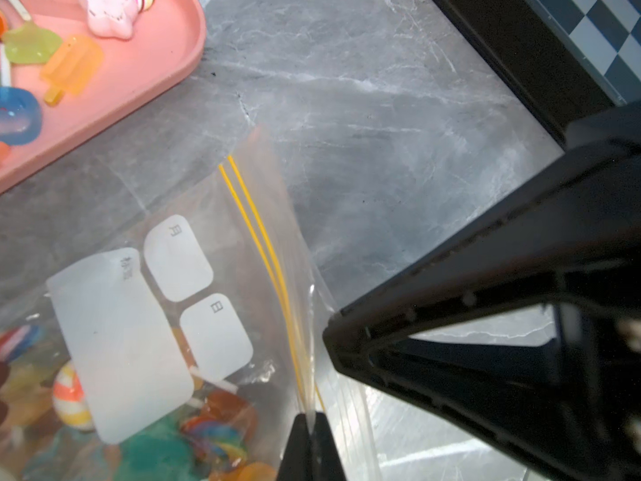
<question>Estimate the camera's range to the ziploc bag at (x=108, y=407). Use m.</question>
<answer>0.100 meters</answer>
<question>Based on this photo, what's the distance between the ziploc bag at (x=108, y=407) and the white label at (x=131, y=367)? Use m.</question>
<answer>0.013 meters</answer>
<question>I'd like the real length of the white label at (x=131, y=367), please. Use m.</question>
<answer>0.065 meters</answer>
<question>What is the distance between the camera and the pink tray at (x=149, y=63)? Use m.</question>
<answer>0.145 meters</answer>
